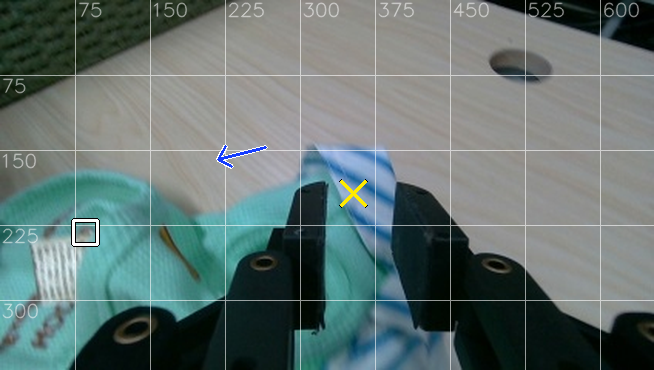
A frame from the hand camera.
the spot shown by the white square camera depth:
7.1 in.
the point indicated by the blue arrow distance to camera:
9.2 in.
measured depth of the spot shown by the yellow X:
6.6 in.
